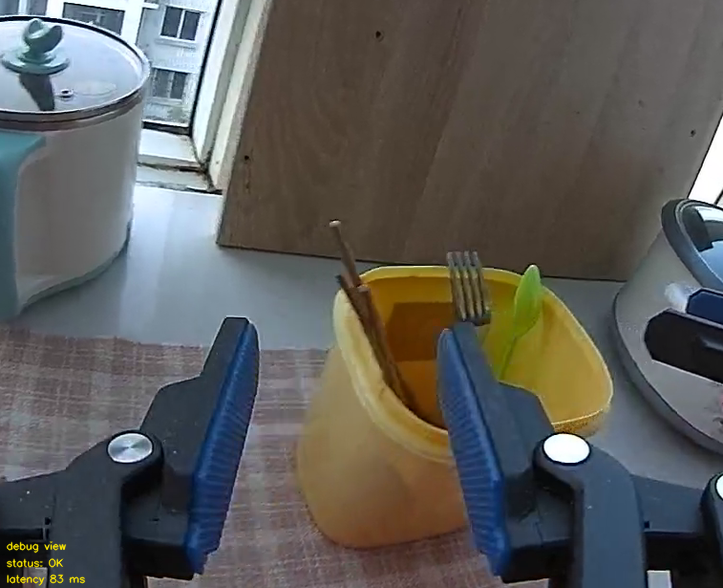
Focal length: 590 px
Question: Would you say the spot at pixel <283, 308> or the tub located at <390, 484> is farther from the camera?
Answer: The spot at pixel <283, 308>

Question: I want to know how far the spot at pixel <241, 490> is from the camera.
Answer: ~0.341 m

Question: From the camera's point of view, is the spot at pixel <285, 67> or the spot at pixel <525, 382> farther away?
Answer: The spot at pixel <285, 67>

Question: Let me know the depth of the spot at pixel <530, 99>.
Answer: ~0.509 m

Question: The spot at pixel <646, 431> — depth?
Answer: ~0.500 m

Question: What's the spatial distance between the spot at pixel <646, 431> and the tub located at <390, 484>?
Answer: ~0.341 m

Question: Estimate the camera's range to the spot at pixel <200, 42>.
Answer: ~0.516 m

